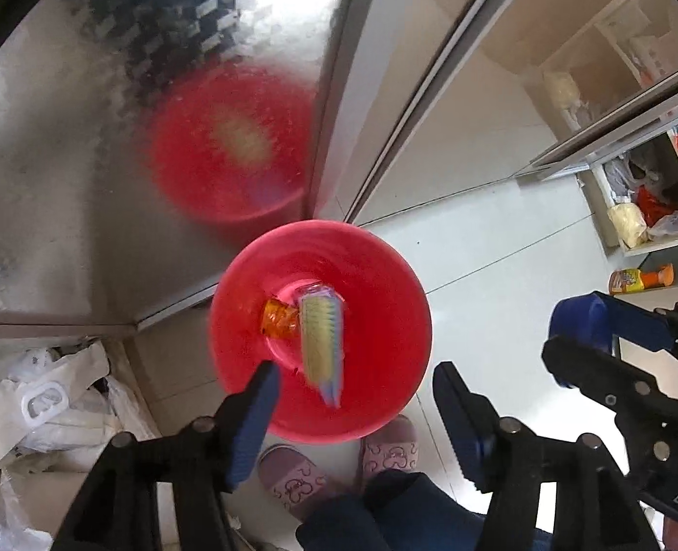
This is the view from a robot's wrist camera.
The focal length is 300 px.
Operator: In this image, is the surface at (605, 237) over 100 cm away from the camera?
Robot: no
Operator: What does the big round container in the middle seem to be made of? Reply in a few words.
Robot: Plastic
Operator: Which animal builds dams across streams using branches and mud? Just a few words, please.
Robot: The beaver
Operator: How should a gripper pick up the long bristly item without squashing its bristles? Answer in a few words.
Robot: Grip it gently by its sides
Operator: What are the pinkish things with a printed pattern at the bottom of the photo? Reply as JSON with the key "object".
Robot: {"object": "slippers"}
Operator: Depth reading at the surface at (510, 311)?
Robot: around 50.7 cm
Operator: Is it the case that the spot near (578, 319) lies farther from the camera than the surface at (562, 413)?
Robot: no
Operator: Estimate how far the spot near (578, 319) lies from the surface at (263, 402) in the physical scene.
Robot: around 12.5 cm
